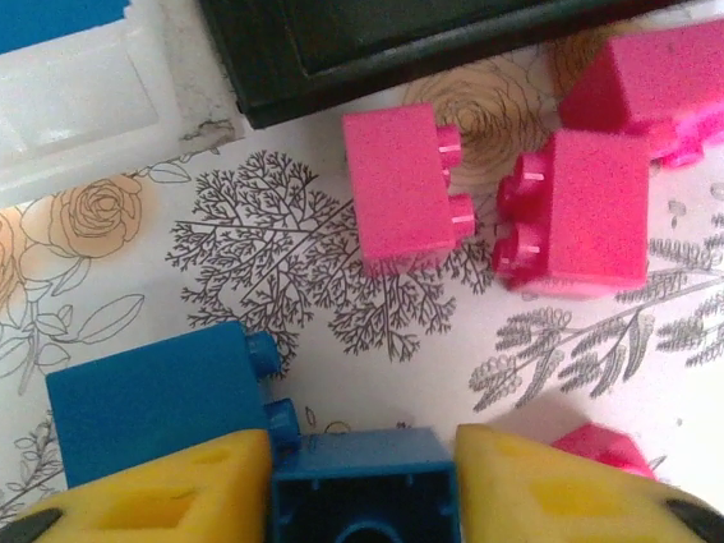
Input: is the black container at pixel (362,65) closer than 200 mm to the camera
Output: yes
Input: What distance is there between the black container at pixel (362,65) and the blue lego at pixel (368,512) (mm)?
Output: 87
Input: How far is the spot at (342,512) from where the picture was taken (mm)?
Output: 87
